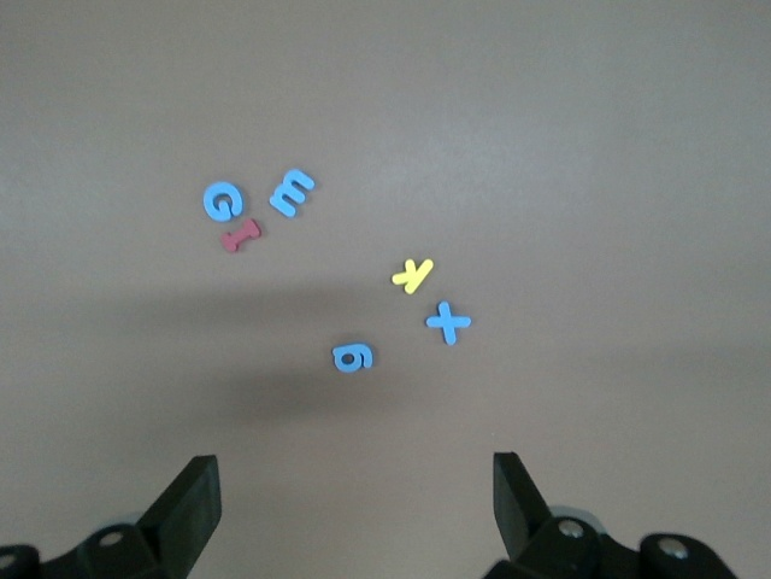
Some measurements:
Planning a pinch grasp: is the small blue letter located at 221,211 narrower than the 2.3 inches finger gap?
yep
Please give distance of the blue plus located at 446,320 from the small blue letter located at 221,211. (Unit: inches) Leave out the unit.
8
